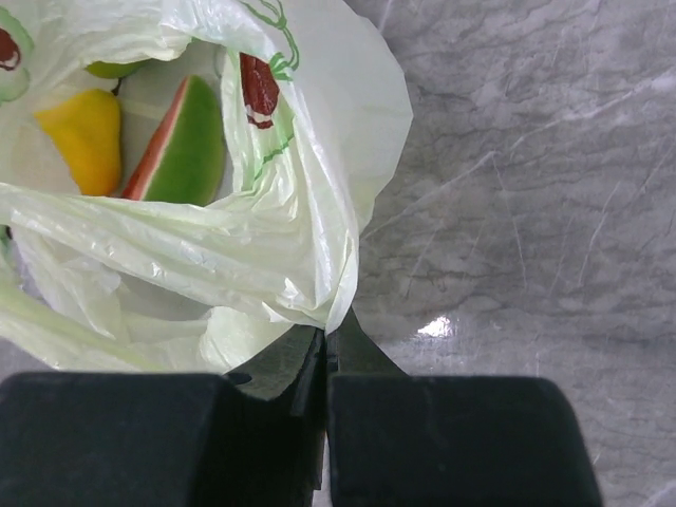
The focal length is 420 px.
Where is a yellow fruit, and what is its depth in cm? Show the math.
Pixel: (82, 126)
Endpoints: (71, 98), (119, 182)
Apparent span = √((119 - 71)² + (182 - 98)²) = 97 px
Physical span ≈ 6.5 cm
Distance = focal length × physical span / apparent span = 420 × 6.5 / 97 = 28.1 cm
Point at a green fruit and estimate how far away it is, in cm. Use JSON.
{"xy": [104, 73], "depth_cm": 28.1}
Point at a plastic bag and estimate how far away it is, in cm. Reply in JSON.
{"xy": [205, 289], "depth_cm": 16.8}
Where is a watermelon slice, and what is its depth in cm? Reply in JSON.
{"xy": [182, 166], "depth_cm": 25.7}
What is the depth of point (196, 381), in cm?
3.4
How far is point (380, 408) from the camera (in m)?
0.032
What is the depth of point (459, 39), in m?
0.207
